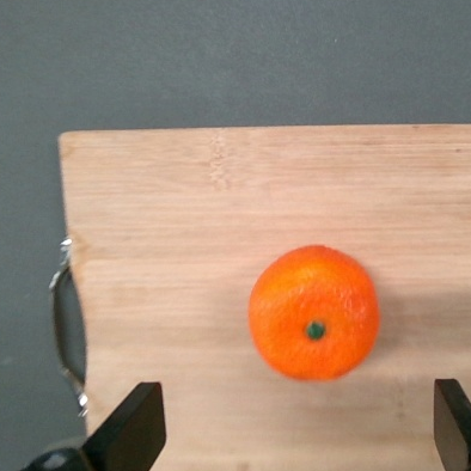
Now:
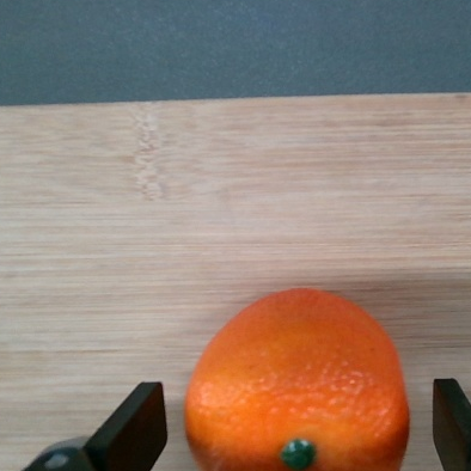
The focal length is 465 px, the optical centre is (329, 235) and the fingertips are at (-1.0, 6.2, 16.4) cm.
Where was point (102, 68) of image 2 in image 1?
[187, 105]
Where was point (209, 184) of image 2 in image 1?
[257, 180]
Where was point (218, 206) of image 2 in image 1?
[262, 194]
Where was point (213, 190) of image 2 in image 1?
[259, 184]
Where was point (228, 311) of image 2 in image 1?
[267, 261]
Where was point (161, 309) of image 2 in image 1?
[224, 260]
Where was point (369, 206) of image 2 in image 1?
[358, 195]
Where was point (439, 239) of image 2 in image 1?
[402, 216]
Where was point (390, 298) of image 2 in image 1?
[371, 253]
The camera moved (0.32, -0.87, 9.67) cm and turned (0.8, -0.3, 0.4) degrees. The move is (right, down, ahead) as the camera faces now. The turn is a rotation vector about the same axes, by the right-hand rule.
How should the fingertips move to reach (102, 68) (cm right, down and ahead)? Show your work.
Same point in image 1: (187, 105)
Lens distortion: small
Corrected for the turn = (187, 105) rotated by (-0.8, 0.3, -0.4) degrees = (189, 113)
Disparity in x = 189 − 102 = 87 px
Pixels from centre = 189 − 329 = -140 px
Depth = (focal length × move right − pixels from centre × move ahead) ÷ disparity = (465 × 0.32 − (-140) × 9.67) ÷ 87 = (148.8 − (-1353.8)) ÷ 87 = 1502.6 ÷ 87 = 17.3 cm
Right of the camera = (x − centre x) × depth ÷ focal length = (102 − 329) × 17.3 ÷ 465 = -8.4 cm
Down from the camera = (y − centre y) × depth ÷ focal length = (68 − 235) × 17.3 ÷ 465 = -6.2 cm
Offset = (right, down, depth) − fingertips = (-8.4, -6.2, 17.3) − (-1.0, 6.2, 16.4) = (-7.4, -12.4, 0.9) cm
Is that point where the fingertips would close? no
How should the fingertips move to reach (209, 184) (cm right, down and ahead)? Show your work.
Same point in image 1: (257, 180)
Lens distortion: small
Corrected for the turn = (257, 180) rotated by (-0.8, 0.3, -0.4) degrees = (259, 187)
Disparity in x = 259 − 209 = 50 px
Pixels from centre = 259 − 329 = -70 px
Depth = (focal length × move right − pixels from centre × move ahead) ÷ disparity = (465 × 0.32 − (-70) × 9.67) ÷ 50 = (148.8 − (-676.9)) ÷ 50 = 825.7 ÷ 50 = 16.5 cm
Right of the camera = (x − centre x) × depth ÷ focal length = (209 − 329) × 16.5 ÷ 465 = -4.3 cm
Down from the camera = (y − centre y) × depth ÷ focal length = (184 − 235) × 16.5 ÷ 465 = -1.8 cm
Offset = (right, down, depth) − fingertips = (-4.3, -1.8, 16.5) − (-1.0, 6.2, 16.4) = (-3.3, -8.0, 0.1) cm
Is that point where the fingertips would close? no
